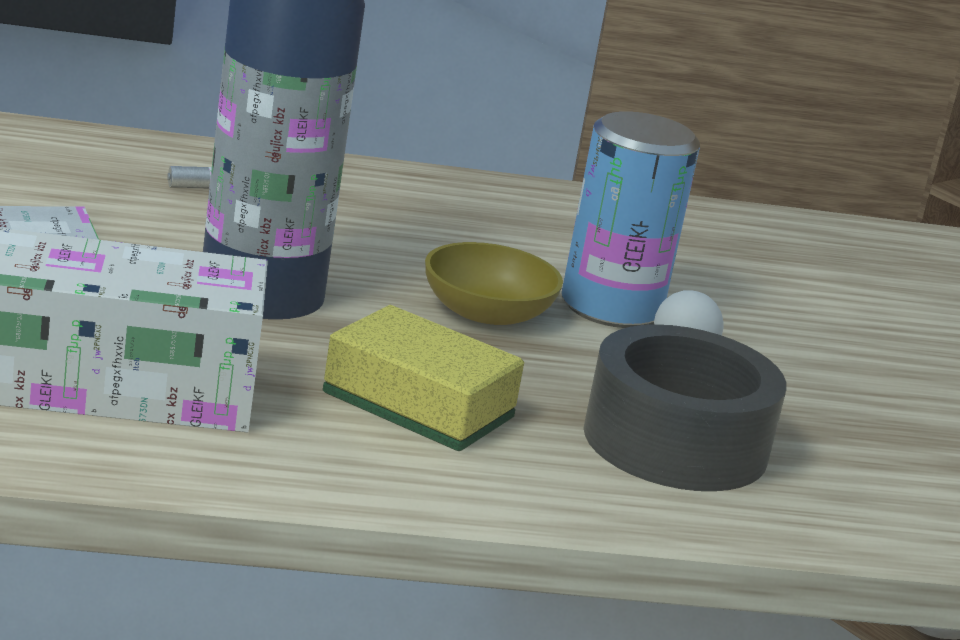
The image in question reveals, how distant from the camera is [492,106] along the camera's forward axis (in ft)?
13.898

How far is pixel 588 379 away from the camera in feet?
3.745

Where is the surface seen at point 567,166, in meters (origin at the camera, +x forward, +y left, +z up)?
(3.965, -0.178, 0.313)

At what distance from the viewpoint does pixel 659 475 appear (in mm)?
1037

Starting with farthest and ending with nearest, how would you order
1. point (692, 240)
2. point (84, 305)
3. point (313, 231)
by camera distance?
point (692, 240) → point (313, 231) → point (84, 305)

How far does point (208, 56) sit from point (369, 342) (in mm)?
3278

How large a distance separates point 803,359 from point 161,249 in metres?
0.416

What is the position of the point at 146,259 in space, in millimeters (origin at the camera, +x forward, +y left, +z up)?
(1027, 176, 32)

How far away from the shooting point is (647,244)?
1.189 metres

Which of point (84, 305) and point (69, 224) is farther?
point (69, 224)

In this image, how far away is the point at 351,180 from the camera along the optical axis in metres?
1.370

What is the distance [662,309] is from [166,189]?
353 mm

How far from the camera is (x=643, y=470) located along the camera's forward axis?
1.039 m

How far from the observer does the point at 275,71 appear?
108.2 centimetres

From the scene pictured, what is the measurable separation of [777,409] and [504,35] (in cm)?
376.9

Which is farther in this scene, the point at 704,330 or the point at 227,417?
the point at 704,330

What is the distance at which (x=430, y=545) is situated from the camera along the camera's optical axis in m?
0.960
